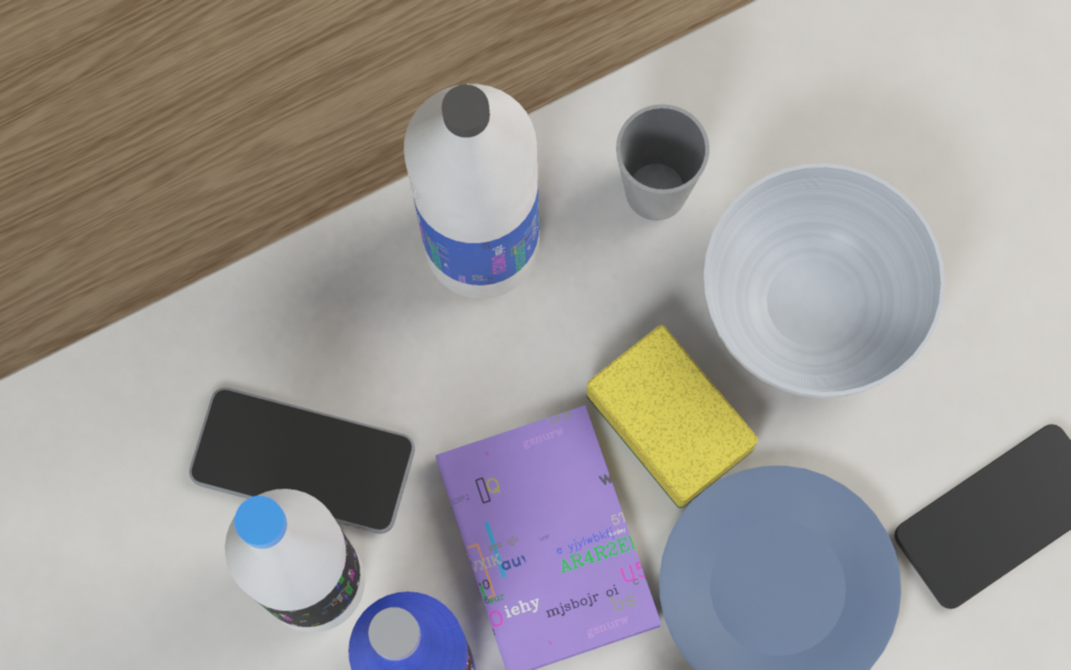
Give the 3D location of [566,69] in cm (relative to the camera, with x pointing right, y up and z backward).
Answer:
(3.6, 31.6, -257.2)

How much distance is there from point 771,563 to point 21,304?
122.3 cm

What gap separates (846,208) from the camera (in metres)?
1.622

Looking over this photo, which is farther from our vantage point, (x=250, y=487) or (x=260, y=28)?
(x=260, y=28)

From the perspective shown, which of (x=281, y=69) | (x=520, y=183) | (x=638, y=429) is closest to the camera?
(x=520, y=183)

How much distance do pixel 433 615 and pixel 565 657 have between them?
0.226 metres

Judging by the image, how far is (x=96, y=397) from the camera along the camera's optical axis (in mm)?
1624

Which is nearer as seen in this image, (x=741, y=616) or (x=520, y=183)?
(x=520, y=183)

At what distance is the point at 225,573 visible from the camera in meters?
1.593

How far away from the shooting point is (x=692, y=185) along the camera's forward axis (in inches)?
61.45

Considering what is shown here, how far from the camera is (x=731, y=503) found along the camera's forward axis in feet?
5.210

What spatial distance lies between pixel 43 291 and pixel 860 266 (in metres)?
1.203

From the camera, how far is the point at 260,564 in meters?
1.363

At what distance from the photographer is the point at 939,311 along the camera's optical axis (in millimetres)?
1557

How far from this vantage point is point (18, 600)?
5.215 ft

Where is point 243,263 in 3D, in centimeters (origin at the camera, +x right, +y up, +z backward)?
(-22.3, 5.5, -164.8)

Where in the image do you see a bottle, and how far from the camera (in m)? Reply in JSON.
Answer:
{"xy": [294, 560], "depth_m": 1.365}

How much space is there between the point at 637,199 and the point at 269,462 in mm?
336

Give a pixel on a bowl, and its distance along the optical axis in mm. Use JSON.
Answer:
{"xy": [823, 280], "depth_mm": 1636}
